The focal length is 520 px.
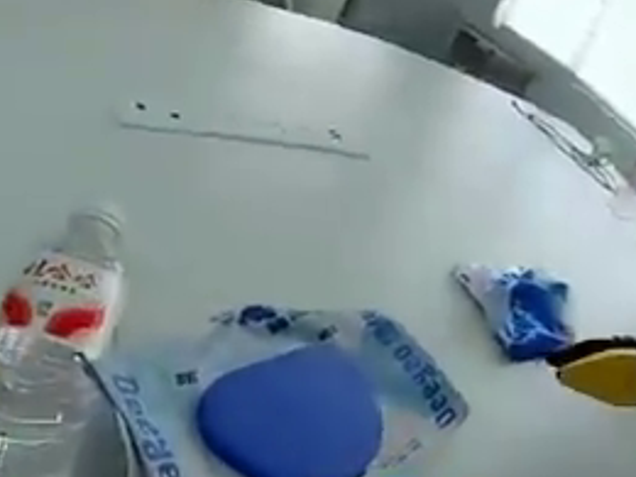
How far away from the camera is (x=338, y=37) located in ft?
3.48

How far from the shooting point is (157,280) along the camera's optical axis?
30.1 cm

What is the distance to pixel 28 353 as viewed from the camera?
167 mm

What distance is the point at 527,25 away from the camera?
254.6 cm

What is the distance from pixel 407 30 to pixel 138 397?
227.7 cm

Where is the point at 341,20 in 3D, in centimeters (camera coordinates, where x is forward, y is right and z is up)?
(226.8, 15.9, 100.1)

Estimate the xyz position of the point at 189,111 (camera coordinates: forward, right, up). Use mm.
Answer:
(492, -123, 128)

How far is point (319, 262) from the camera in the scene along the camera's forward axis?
0.39m

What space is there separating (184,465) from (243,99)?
1.536ft

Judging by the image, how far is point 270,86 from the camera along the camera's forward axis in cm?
64.2

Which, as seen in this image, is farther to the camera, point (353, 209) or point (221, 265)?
point (353, 209)

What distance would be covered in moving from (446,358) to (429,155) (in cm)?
38.8

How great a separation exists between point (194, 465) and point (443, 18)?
2.27m

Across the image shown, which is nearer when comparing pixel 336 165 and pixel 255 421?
pixel 255 421

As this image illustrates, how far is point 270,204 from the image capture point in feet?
1.39

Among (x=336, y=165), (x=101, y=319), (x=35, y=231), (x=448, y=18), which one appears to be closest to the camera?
(x=101, y=319)

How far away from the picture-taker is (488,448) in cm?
32.7

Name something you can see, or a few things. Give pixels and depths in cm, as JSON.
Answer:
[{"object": "long pale ruler-like strip", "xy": [243, 130], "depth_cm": 50.8}, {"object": "smaller blue packet", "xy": [517, 309], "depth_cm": 46.3}, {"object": "red label", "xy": [57, 309], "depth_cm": 18.5}]
